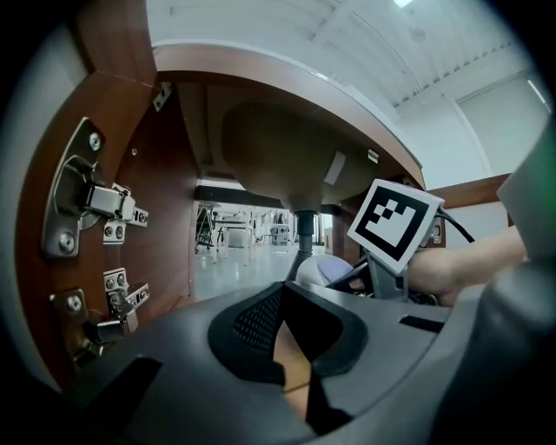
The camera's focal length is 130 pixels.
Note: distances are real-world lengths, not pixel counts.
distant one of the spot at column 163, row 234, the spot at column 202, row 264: the spot at column 202, row 264
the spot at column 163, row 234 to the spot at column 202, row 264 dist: 113.2 cm
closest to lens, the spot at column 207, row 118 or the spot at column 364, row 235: the spot at column 364, row 235
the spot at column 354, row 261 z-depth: 46.6 cm
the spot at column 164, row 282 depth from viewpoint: 16.4 cm
